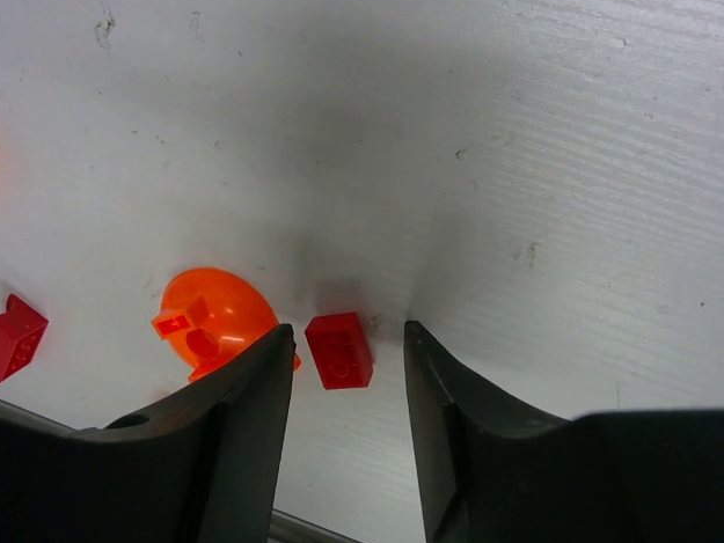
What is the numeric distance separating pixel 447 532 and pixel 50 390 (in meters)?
0.21

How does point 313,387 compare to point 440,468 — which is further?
point 313,387

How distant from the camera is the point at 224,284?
157mm

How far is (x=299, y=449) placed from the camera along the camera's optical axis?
0.19 metres

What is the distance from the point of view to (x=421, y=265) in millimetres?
139

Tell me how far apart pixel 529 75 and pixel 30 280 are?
19.7cm

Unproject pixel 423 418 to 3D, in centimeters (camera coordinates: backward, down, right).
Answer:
(-8.9, 2.9, 1.2)

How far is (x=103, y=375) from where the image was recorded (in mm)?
198

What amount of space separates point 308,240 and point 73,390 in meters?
0.15

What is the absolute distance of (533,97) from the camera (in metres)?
0.11

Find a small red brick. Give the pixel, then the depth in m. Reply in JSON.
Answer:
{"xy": [339, 351], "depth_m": 0.148}

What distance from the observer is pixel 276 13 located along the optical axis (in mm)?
119

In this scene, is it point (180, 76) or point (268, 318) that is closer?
point (180, 76)

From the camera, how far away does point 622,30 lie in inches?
4.03

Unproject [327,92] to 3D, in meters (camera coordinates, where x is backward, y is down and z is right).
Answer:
(-0.124, -0.049, -0.009)

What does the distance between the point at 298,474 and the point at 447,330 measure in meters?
0.10

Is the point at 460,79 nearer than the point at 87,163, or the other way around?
the point at 460,79

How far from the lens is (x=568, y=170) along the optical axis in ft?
0.39
